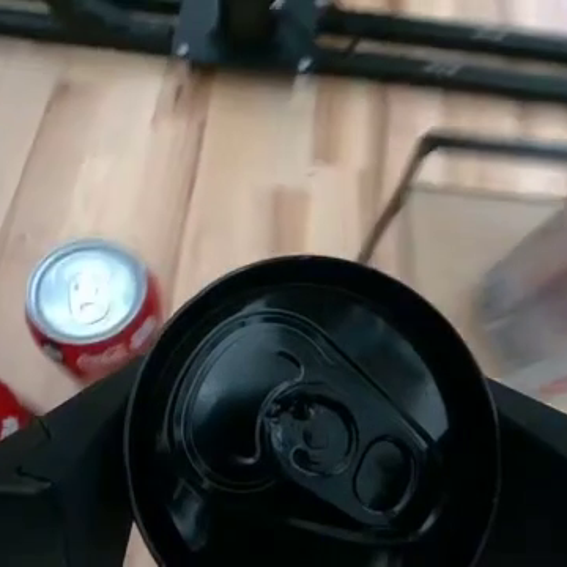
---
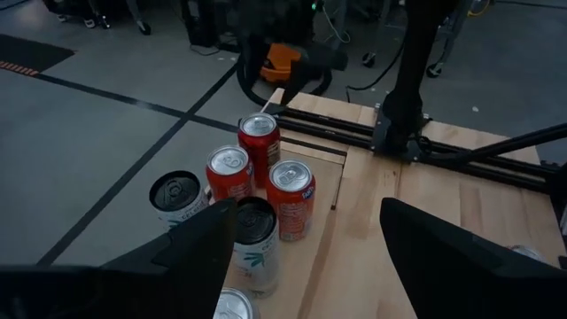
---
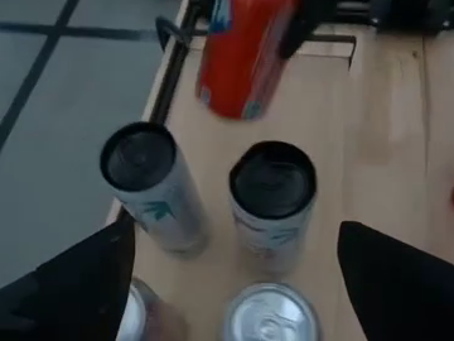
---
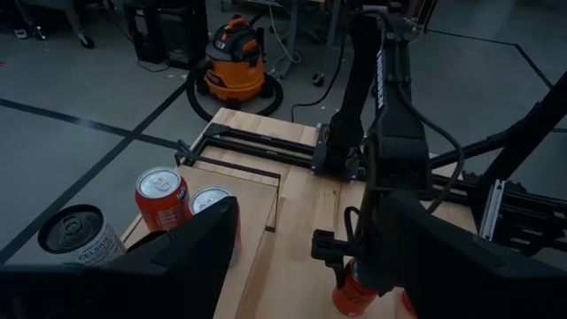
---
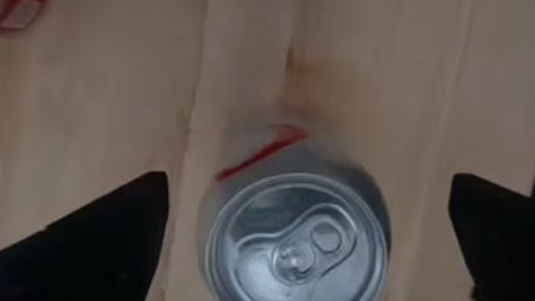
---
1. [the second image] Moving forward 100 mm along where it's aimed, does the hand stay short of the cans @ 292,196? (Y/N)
Y
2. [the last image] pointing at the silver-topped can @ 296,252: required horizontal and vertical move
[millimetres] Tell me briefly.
Just 2 mm left and 29 mm down.
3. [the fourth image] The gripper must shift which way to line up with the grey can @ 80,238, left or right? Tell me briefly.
The answer is left.
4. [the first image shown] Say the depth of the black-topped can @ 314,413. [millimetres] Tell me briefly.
It's roughly 80 mm from the lens.
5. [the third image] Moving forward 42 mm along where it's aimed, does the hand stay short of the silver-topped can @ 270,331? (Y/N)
Y
